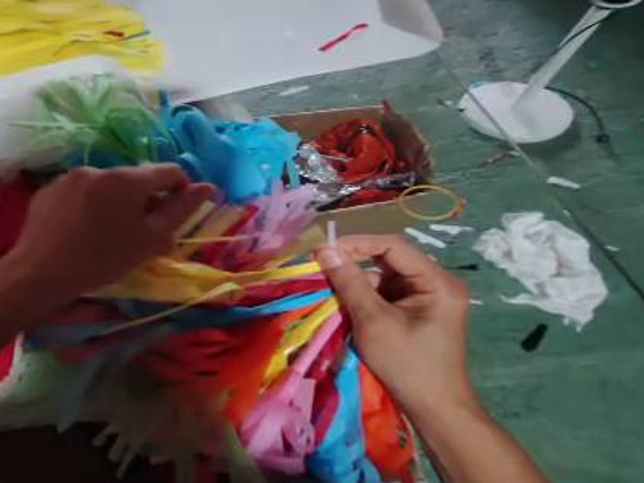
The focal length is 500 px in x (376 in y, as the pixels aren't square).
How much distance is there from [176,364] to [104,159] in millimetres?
211

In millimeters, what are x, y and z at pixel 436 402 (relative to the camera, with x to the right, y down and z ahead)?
(57, 117, 318)

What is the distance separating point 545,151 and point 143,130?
4.898 ft

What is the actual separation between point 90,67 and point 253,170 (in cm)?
21.3

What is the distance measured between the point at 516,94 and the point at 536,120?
0.151 meters

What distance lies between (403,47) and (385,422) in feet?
1.570

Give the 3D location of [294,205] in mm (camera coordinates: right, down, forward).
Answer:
(-25, -38, 415)

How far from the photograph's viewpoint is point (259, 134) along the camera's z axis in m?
0.440

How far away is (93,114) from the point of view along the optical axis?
36.5cm

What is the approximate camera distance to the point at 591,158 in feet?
5.525

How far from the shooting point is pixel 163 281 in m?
0.309

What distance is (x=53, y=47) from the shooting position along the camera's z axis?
1.460 feet

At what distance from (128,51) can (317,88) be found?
4.151 feet

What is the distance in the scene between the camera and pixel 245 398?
310mm

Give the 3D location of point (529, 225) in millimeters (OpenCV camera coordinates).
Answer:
(149, -18, 445)

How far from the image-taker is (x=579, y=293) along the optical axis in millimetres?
418

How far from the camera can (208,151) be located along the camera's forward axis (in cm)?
39.9

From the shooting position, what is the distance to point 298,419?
32.6 cm
